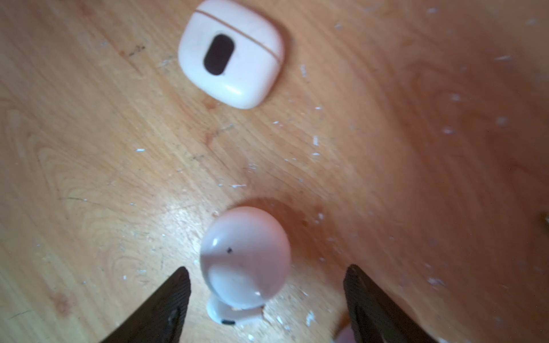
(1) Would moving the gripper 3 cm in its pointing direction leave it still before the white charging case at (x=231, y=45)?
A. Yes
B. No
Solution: A. Yes
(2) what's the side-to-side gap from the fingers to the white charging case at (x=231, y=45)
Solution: left: 0.6 in
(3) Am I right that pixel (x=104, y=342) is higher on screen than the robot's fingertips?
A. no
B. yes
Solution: A. no
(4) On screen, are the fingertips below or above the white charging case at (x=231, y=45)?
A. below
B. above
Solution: A. below
